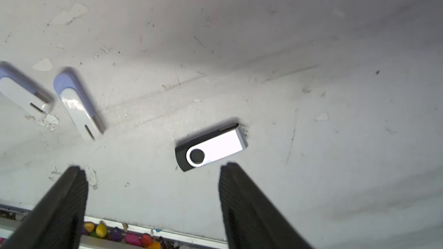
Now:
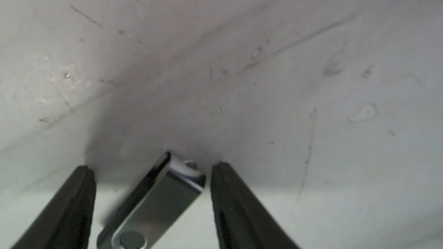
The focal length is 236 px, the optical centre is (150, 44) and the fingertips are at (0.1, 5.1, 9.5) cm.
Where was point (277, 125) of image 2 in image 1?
[278, 114]
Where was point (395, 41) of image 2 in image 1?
[336, 82]
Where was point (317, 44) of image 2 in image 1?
[300, 75]
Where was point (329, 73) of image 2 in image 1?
[305, 91]
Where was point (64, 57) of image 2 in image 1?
[183, 56]
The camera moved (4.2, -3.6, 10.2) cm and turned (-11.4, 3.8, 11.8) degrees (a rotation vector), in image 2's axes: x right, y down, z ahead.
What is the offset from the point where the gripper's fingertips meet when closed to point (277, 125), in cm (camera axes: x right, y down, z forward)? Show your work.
Match in image 1: (278, 114)
Lens distortion: small
With the camera's turn undone = (278, 114) rotated by (11.4, -3.8, -11.8) degrees = (262, 40)
Disparity in y = 40 - 125 = -85 px
Pixels from centre = 40 - 44 = -4 px
Depth = (focal length * move down - pixels from centre * move ahead) / disparity = (236 * (-3.6) - (-4) * 10.2) / (-85) = (-849.6 - (-40.8)) / (-85) = -808.8 / (-85) = 9.5 cm
Right of the camera ≈ 5.1 cm
Down from the camera ≈ 3.1 cm
From the fingertips = (right, down, depth) - fingertips = (5.1, 3.1, 9.5) - (0.1, 5.1, 9.5) = (5.0, -2.0, 0.0) cm
If I closed now, would that point be between the fingertips? no
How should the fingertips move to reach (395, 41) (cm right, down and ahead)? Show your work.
Match in image 1: (336, 82)
Lens distortion: small
With the camera's turn undone = (336, 82) rotated by (11.4, -3.8, -11.8) degrees = (311, -1)
Disparity in x = 311 - 395 = -84 px
Pixels from centre = 311 - 150 = 161 px
Depth = (focal length * move right - pixels from centre * move ahead) / disparity = (236 * 4.2 - 161 * 10.2) / (-84) = (991.2 - 1642.2) / (-84) = -651 / (-84) = 7.8 cm
Right of the camera = (x - centre x) * depth / focal length = (395 - 150) * 7.8 / 236 = 8.1 cm
Down from the camera = (y - centre y) * depth / focal length = (41 - 44) * 7.8 / 236 = -0.1 cm
From the fingertips = (right, down, depth) - fingertips = (8.1, -0.1, 7.8) - (0.1, 5.1, 9.5) = (8.0, -5.2, -1.7) cm
If I closed now, would that point be between the fingertips? no
